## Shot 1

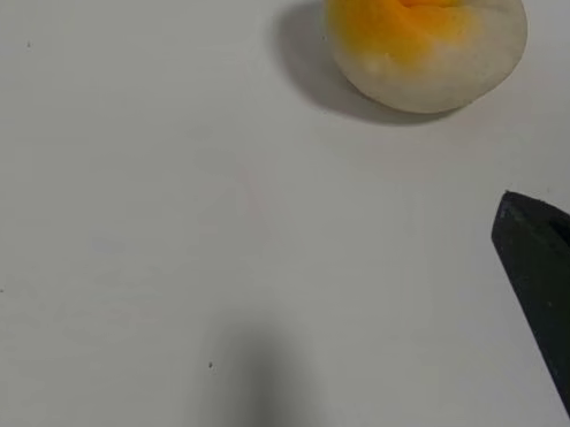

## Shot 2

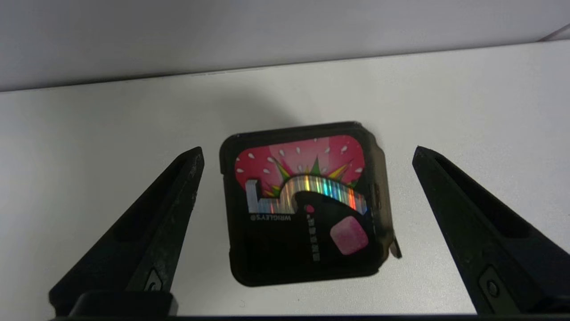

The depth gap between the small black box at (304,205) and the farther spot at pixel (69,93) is nine centimetres.
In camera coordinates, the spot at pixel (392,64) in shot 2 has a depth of seventeen centimetres.
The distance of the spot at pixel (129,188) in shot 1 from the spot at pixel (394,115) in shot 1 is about nine centimetres.
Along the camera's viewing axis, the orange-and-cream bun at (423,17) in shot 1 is twenty-three centimetres out.
